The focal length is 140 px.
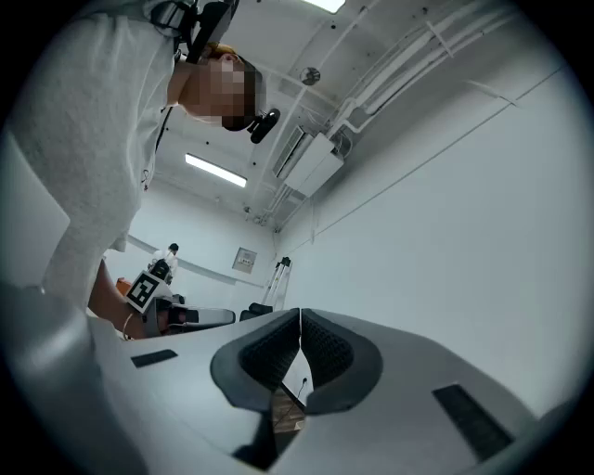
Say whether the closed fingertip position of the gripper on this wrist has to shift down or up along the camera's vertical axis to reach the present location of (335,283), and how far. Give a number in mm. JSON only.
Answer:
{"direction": "down", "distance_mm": 396}

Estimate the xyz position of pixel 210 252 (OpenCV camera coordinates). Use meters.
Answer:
(-2.044, 0.324, 2.920)

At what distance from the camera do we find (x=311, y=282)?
5.681 ft

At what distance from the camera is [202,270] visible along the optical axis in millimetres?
2759

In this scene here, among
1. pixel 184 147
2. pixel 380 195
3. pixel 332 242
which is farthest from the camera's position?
pixel 184 147

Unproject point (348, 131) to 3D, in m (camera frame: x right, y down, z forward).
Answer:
(0.679, -1.482, 1.604)

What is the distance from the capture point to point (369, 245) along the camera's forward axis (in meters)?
1.146

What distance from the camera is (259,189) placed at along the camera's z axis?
2795 millimetres

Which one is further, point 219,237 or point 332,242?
point 219,237

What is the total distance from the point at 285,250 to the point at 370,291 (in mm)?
2209

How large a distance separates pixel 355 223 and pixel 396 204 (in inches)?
18.07

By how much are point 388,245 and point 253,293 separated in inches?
116.23

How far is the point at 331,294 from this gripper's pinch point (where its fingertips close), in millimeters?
1374

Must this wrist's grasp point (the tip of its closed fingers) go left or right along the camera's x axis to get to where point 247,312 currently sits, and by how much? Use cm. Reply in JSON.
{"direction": "left", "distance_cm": 73.1}

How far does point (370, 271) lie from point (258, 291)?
2.734 metres

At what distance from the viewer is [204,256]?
2.842 metres

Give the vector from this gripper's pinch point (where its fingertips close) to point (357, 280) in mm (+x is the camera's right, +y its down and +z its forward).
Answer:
(508, 306, 1021)

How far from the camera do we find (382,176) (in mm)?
1236

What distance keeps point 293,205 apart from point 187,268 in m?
2.777

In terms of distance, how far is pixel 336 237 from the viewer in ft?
5.307

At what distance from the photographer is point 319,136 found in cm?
145.0

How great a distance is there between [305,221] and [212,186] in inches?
94.52

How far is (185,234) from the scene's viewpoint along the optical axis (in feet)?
9.079

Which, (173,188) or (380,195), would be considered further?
(173,188)

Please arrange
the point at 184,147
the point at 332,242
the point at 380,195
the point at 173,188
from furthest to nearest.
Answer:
the point at 173,188 → the point at 184,147 → the point at 332,242 → the point at 380,195

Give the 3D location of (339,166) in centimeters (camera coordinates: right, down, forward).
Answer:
(54.3, -98.0, 174.7)
